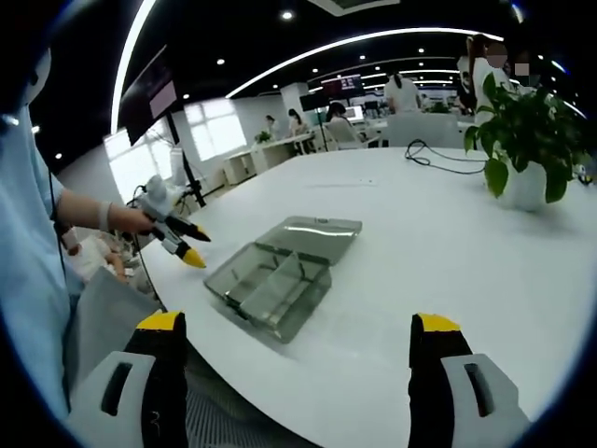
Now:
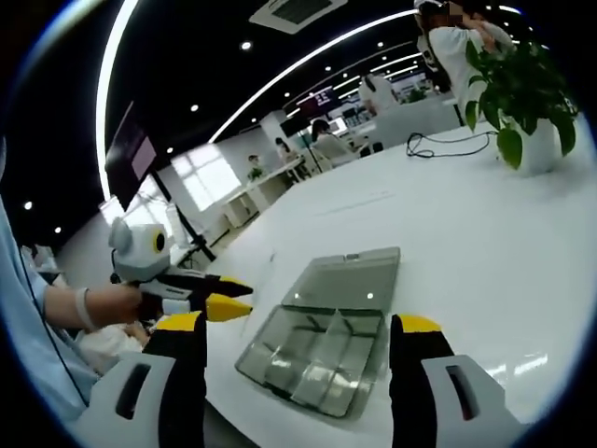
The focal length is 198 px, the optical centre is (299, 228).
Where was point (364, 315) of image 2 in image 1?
[315, 261]
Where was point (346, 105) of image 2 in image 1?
[370, 97]
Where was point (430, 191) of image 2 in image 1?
[409, 191]
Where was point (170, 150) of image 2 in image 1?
[186, 97]
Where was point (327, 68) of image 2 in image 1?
[362, 57]
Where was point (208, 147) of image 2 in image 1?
[224, 102]
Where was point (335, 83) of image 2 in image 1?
[364, 73]
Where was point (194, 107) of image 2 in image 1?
[220, 61]
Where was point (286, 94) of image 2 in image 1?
[314, 70]
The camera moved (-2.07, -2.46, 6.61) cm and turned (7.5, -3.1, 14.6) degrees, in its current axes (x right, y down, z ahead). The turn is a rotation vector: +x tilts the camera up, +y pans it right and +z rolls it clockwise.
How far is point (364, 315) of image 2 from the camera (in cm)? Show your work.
Match in image 1: (315, 261)
Lens distortion: too large to triangulate
Depth ≈ 19.1 cm
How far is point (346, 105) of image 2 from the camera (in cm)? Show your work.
Match in image 1: (370, 97)
Lens distortion: too large to triangulate
Depth ≈ 491.4 cm
